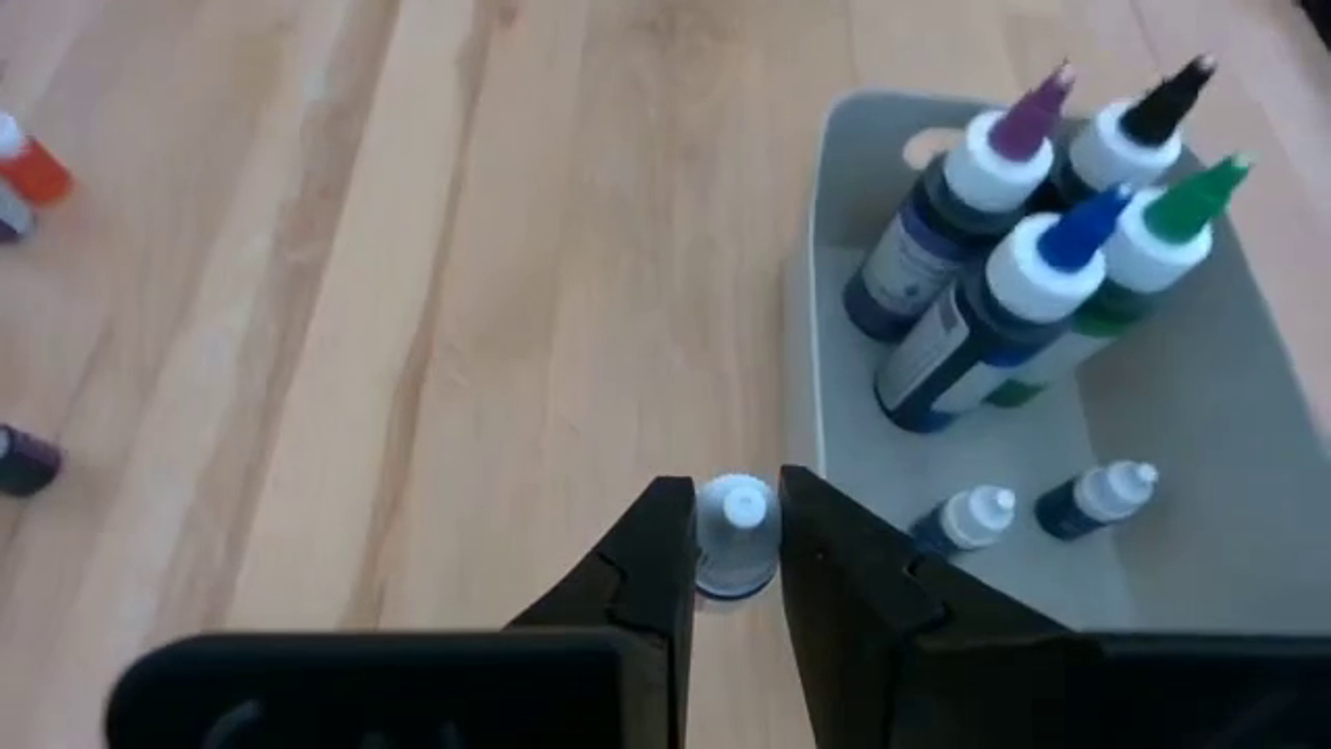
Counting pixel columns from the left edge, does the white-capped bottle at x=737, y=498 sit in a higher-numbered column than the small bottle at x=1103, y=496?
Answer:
No.
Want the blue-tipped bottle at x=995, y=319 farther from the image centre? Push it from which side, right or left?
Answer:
Left.
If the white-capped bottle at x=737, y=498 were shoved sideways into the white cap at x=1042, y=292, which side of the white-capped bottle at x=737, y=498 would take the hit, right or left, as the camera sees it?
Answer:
Right.
